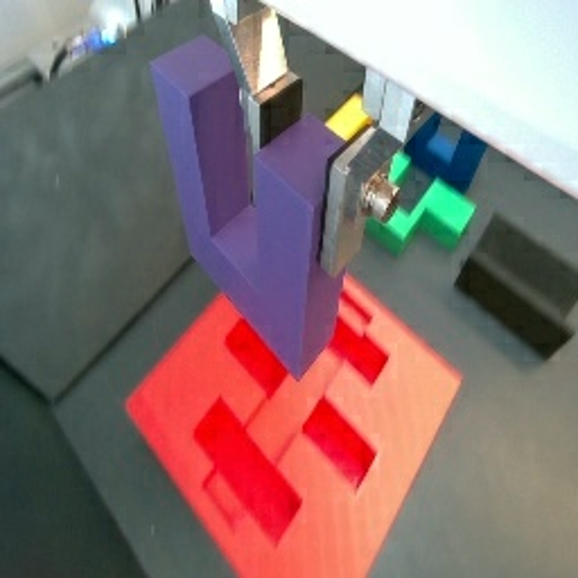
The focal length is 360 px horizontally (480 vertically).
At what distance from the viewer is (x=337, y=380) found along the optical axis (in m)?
0.34

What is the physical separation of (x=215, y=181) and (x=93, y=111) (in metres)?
0.28

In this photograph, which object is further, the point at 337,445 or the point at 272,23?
the point at 337,445

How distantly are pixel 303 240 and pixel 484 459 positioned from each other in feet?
1.08

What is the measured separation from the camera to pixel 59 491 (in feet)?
1.00

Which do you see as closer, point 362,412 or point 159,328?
point 362,412

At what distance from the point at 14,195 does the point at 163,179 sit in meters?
0.15

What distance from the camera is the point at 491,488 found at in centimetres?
34.8

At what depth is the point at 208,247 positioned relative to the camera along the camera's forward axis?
223 millimetres

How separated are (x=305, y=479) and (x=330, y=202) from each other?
0.752 ft

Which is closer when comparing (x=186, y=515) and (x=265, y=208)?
(x=265, y=208)

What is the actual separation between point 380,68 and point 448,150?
493 millimetres

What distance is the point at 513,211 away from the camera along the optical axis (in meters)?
0.50

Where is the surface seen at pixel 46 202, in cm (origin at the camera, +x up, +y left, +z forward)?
(7.1, 24.8, 36.8)

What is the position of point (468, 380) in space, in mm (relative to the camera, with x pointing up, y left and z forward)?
(-75, -210, 396)

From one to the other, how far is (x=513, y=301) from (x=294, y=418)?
0.27 meters

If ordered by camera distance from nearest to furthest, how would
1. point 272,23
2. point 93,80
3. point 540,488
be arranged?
point 272,23 < point 540,488 < point 93,80

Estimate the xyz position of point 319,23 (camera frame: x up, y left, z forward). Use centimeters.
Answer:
(4.5, -0.8, 7.8)

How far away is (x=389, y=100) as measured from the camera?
11.2 centimetres

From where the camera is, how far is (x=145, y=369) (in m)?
0.41

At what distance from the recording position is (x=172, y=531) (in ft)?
1.10

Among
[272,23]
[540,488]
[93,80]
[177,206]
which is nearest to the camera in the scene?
[272,23]

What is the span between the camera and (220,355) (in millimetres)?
351
